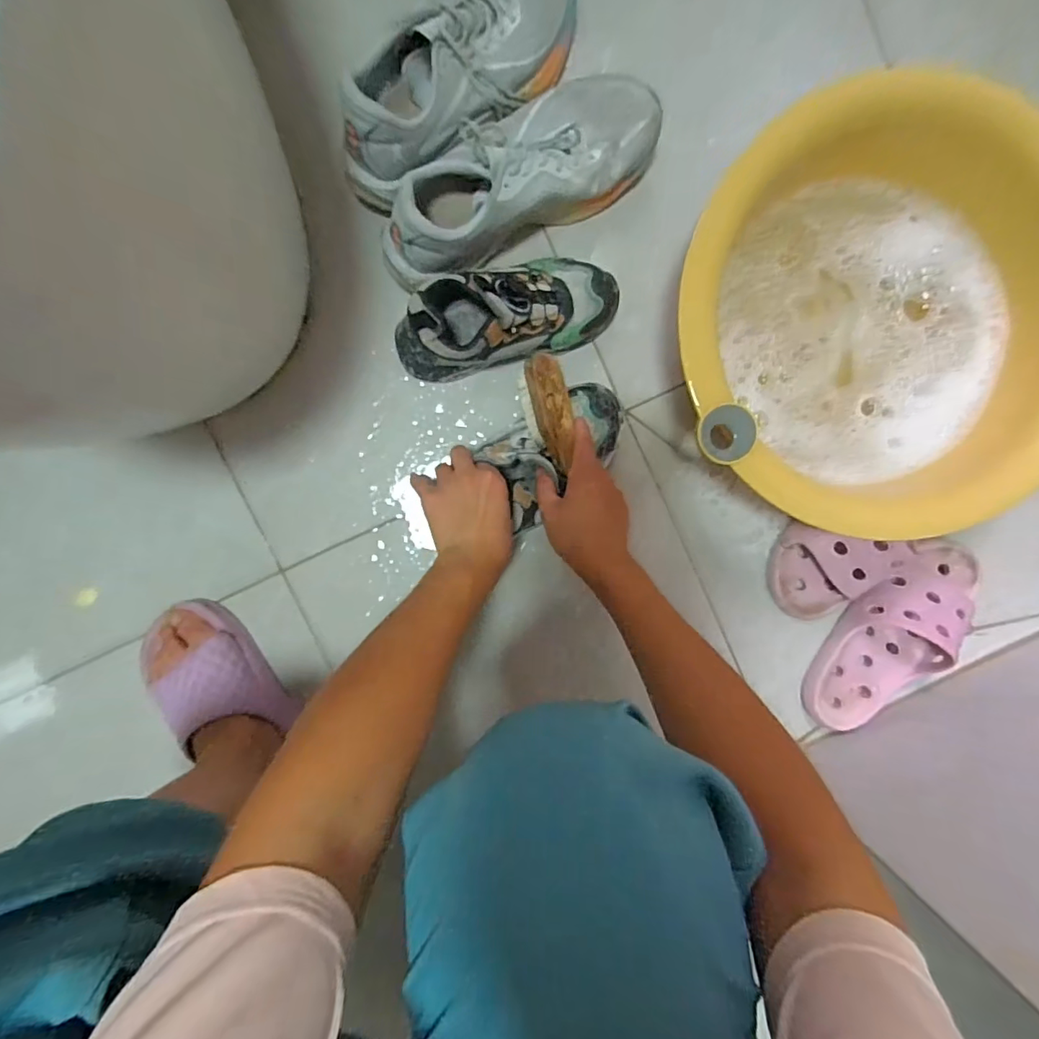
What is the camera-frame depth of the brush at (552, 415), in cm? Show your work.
Opposite edges: (537, 354), (566, 477)
True size across the view ≈ 11.8 cm
Size in the image = sqrt((566 - 537)^2 + (477 - 354)^2) = 126 px
Focal length ≈ 520 px
Depth = focal length * true size / size in the image = 520 * 11.8 / 126 = 48.7 cm
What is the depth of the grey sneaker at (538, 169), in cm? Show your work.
Opposite edges: (383, 256), (660, 101)
True size across the view ≈ 30.3 cm
Size in the image = sqrt((660 - 383)^2 + (256 - 101)^2) = 317 px
Depth = focal length * true size / size in the image = 520 * 30.3 / 317 = 49.7 cm
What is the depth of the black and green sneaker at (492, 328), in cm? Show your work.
Opposite edges: (395, 342), (617, 285)
True size across the view ≈ 22.4 cm
Size in the image = sqrt((617 - 395)^2 + (342 - 285)^2) = 229 px
Depth = focal length * true size / size in the image = 520 * 22.4 / 229 = 50.9 cm
